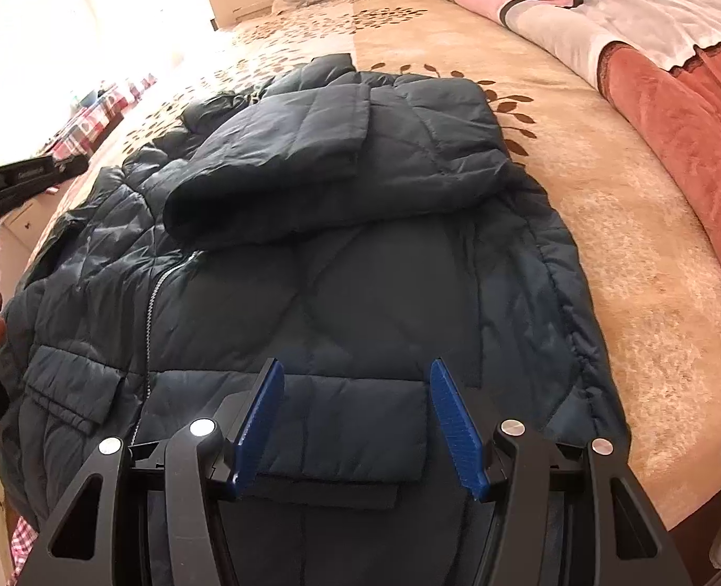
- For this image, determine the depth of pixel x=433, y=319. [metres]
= 0.152
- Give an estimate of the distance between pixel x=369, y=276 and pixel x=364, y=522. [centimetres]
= 12.0
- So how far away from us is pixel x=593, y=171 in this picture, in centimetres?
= 22.6
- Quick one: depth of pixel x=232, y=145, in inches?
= 7.6
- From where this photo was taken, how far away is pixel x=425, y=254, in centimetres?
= 17.3
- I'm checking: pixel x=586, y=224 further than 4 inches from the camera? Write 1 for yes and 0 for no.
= 1
